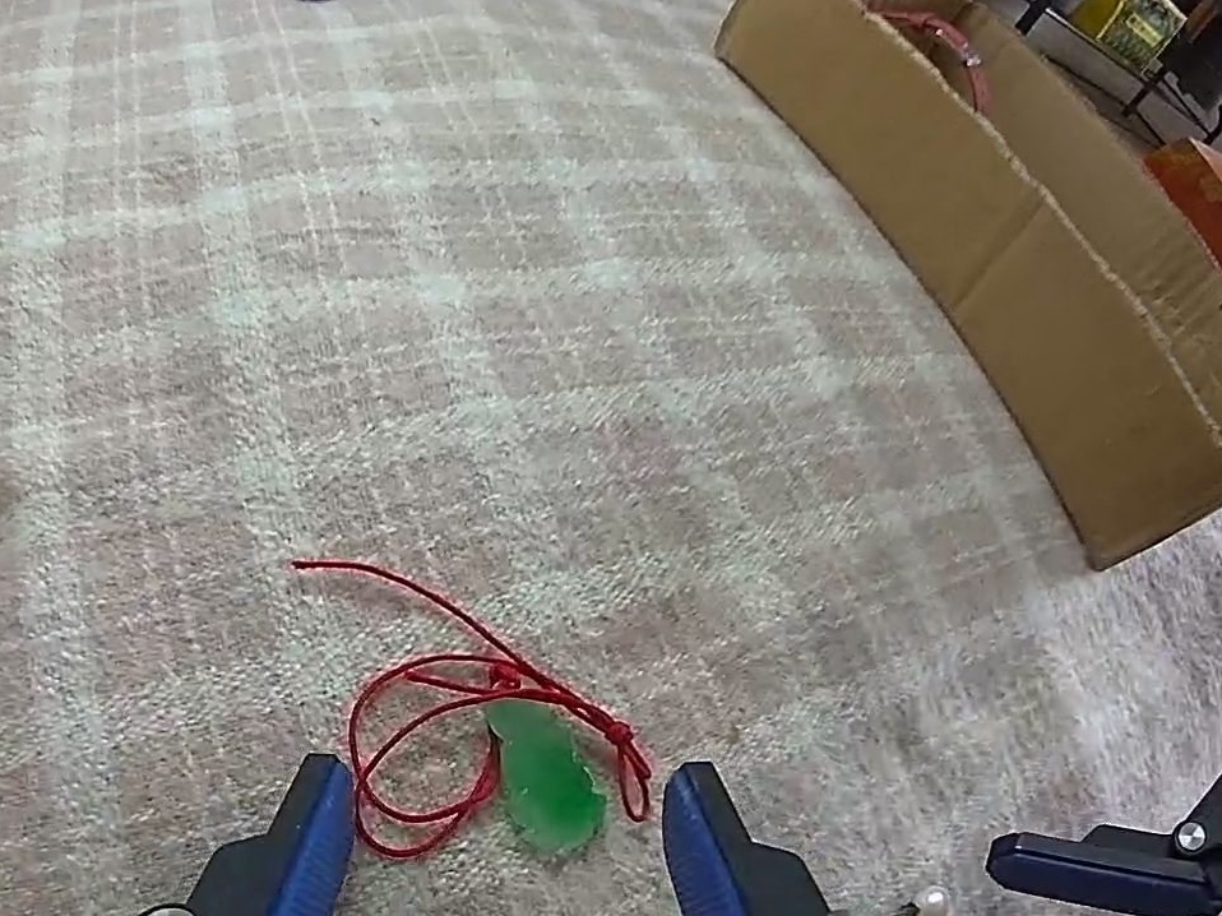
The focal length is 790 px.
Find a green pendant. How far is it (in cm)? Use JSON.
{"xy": [546, 794], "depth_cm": 13.5}
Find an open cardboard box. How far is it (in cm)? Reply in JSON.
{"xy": [1009, 258], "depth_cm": 19.0}
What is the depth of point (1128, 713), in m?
0.185
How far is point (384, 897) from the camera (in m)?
0.123
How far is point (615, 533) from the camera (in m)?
0.159
